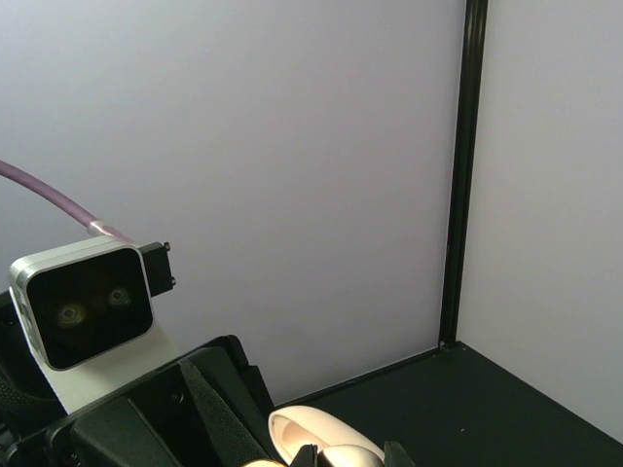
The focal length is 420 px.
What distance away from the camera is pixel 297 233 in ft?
2.433

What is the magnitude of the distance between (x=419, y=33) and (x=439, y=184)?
0.291 metres

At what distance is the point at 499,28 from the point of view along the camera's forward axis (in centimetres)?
73.2

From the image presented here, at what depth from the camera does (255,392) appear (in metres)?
0.187

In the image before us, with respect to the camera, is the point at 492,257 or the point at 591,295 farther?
the point at 492,257

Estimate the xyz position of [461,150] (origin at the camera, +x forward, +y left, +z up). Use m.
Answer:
(0.839, -0.307, 0.170)

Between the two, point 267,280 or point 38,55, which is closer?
point 38,55

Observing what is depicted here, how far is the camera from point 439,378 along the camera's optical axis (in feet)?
2.664

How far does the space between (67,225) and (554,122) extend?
0.753 m

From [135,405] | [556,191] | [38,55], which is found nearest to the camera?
[135,405]

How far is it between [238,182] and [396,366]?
19.74 inches

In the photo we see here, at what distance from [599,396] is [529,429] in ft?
0.415

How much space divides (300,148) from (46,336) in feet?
1.898

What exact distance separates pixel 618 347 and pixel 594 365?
57mm

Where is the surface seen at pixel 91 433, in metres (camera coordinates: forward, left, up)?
(0.151, 0.077, -0.070)

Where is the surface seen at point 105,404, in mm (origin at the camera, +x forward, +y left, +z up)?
(160, 76, -63)

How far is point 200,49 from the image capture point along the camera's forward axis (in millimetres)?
601

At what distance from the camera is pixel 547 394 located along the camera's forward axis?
74.7cm

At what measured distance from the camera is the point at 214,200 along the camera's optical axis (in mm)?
665

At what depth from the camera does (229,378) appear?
0.591 ft

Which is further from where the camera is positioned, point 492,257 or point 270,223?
point 492,257

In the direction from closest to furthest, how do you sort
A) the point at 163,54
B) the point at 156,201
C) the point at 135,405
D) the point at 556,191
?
the point at 135,405 → the point at 163,54 → the point at 156,201 → the point at 556,191

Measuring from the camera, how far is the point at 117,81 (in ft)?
1.869
